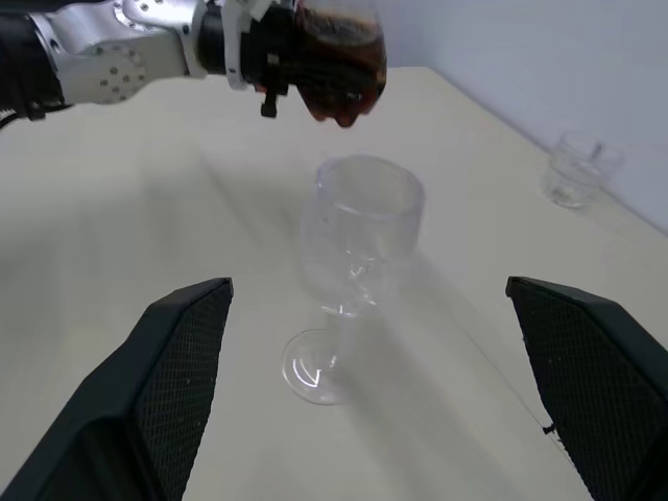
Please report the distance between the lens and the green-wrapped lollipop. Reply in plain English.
I don't see any green-wrapped lollipop in this image.
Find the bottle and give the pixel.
(351, 48)
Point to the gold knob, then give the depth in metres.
The camera can't see the gold knob from here.
